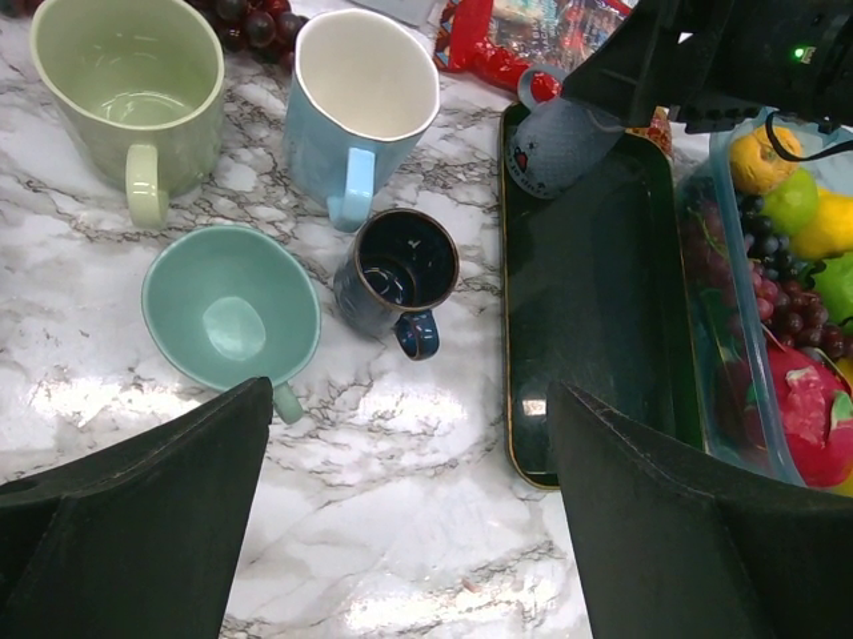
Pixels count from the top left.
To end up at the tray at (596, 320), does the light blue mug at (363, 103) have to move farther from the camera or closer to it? farther
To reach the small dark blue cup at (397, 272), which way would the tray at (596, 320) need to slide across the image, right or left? left
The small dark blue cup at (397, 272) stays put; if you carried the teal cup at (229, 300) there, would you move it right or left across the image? right
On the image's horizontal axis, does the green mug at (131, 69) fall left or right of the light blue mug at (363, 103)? left
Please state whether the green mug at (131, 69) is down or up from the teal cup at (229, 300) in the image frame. up
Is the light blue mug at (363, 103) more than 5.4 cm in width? yep
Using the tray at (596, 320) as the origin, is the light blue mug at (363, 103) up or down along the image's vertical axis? up
